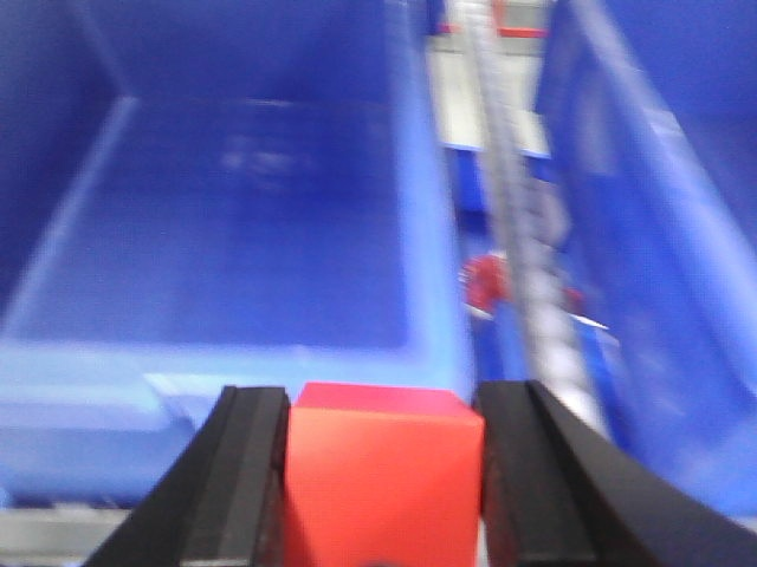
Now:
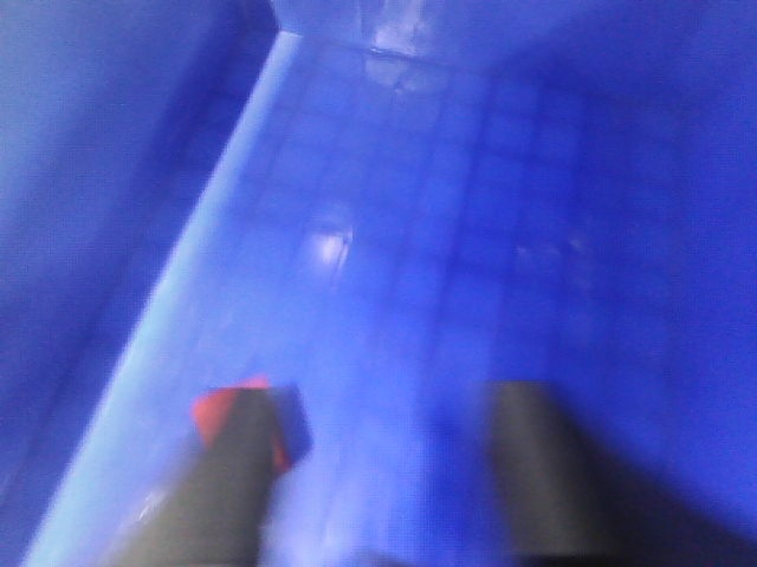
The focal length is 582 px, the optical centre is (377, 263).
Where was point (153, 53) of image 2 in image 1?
[35, 91]
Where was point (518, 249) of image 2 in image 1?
[293, 181]
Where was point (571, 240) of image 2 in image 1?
[326, 172]
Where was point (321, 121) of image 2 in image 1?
[157, 137]
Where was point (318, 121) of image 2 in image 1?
[156, 137]
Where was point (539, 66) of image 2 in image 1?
[295, 88]
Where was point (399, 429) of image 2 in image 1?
[223, 274]
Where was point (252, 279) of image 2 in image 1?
[117, 220]
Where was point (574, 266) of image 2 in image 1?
[328, 183]
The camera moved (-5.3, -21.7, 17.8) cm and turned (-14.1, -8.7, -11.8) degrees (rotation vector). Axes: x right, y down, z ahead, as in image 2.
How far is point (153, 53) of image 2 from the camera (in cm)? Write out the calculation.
In image 1: (35, 91)
Lens distortion: small
Without the rotation = (35, 91) rotated by (14.1, 8.7, 11.8) degrees = (169, -124)
Shift in y = -124 - 53 = -177 px
Pixels from centre = -124 - 263 = -387 px
Depth = (focal length · move down - pixels from centre · move ahead) / shift = (582 · (-21.7) - (-387) · 17.8) / (-177) = (-12629.4 - (-6888.6)) / (-177) = -5740.8 / (-177) = 32.4 cm
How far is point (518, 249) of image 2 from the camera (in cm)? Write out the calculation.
In image 1: (293, 181)
Lens distortion: small
Without the rotation = (293, 181) rotated by (14.1, 8.7, 11.8) degrees = (414, 21)
Shift in y = 21 - 249 = -228 px
Pixels from centre = 21 - 263 = -242 px
Depth = (focal length · move down - pixels from centre · move ahead) / shift = (582 · (-21.7) - (-242) · 17.8) / (-228) = (-12629.4 - (-4307.6)) / (-228) = -8321.8 / (-228) = 36.5 cm
